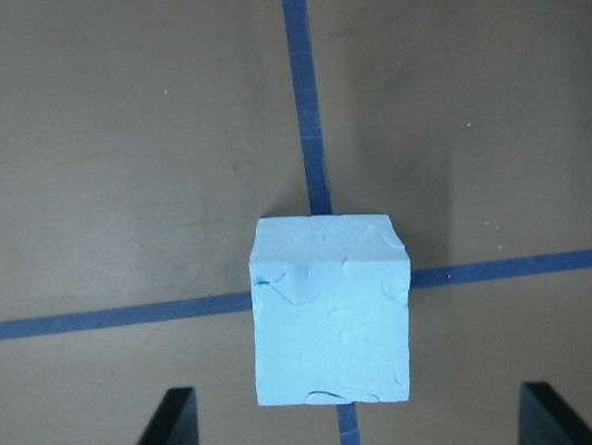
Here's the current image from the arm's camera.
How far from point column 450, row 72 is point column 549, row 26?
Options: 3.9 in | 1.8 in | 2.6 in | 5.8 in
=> 1.8 in
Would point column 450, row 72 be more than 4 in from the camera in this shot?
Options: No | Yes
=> Yes
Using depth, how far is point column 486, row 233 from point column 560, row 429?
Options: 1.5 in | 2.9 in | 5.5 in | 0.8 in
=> 5.5 in
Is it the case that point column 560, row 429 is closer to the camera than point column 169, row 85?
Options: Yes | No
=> Yes
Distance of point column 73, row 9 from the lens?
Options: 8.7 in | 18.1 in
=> 8.7 in
